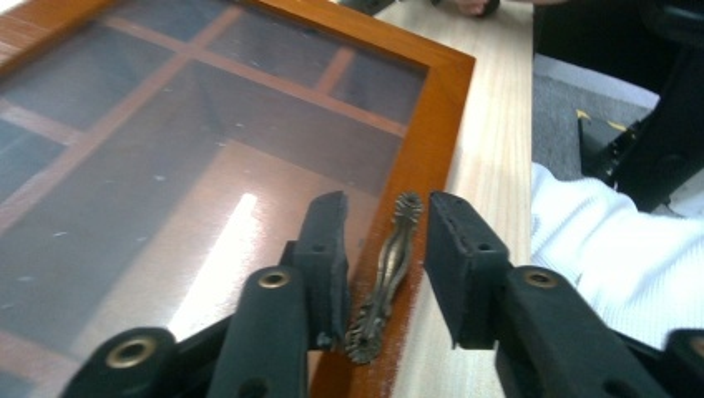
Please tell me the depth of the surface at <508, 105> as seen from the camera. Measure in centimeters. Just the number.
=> 27.7
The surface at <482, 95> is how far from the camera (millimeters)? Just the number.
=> 277
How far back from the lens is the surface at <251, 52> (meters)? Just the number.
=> 0.203
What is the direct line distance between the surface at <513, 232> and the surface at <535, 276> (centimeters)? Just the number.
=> 15.3
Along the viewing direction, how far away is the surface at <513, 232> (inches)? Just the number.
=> 8.4
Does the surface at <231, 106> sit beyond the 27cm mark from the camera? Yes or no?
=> no
